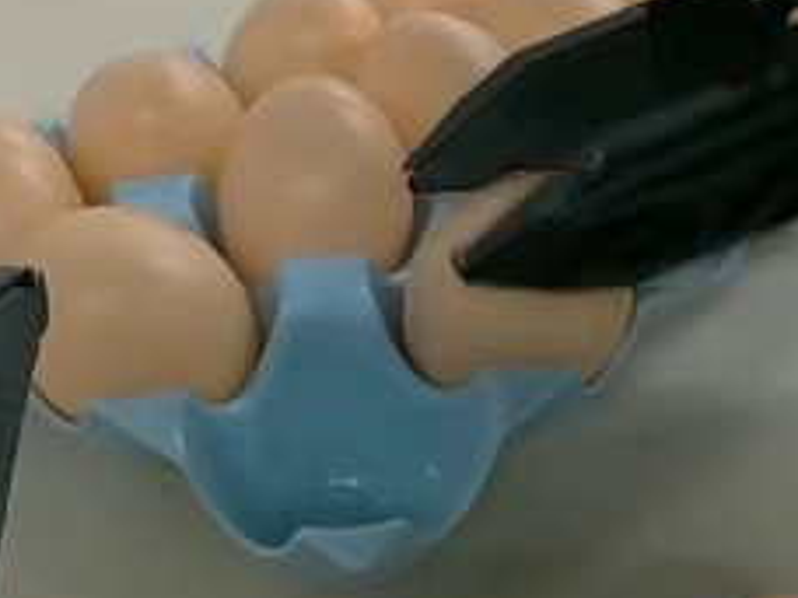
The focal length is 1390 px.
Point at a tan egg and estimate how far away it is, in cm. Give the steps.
Pixel: (316, 187)
Edges: (217, 189), (401, 165)
Span in pixels = sqrt((401 - 217)**2 + (189 - 165)**2) = 186 px
Physical span ~ 3.6 cm
Distance = focal length * physical span / span in pixels = 1390 * 3.6 / 186 = 26.9 cm
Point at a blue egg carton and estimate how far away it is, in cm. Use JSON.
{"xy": [337, 466], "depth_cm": 23.1}
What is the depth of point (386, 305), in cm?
24.4
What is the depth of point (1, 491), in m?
0.095
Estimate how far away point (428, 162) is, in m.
0.264
